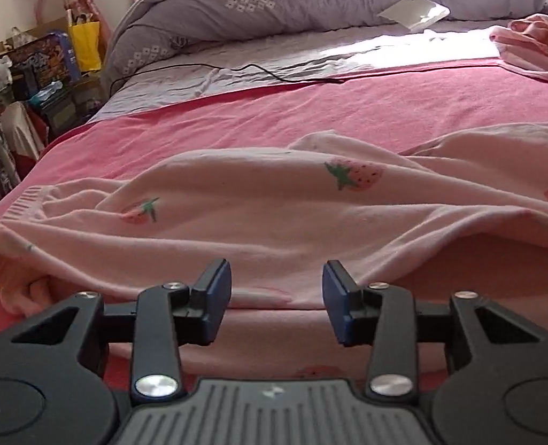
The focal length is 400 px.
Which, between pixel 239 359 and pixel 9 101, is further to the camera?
pixel 9 101

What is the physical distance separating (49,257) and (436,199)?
20.8cm

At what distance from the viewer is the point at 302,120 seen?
0.43 metres

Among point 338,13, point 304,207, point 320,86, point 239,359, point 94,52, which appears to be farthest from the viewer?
point 94,52

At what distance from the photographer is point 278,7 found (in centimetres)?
96.7

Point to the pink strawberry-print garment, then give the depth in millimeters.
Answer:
(328, 212), 211 millimeters

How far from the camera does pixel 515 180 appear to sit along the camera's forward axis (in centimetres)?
21.0

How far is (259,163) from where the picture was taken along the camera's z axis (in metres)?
0.23

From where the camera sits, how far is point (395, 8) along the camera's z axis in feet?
2.98

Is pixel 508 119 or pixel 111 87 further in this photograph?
pixel 111 87

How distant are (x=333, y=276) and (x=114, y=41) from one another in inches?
46.15

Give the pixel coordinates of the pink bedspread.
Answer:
(221, 116)

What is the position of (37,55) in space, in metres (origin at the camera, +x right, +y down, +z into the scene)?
(-1.186, -0.789, 1.600)

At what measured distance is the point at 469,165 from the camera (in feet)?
0.77

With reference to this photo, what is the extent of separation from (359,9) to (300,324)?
1.04 meters

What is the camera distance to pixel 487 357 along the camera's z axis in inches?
2.53

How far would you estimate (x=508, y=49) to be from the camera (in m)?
0.49

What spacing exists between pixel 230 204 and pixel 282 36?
0.96m

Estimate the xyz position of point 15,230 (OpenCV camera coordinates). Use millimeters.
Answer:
(-156, 9, 205)
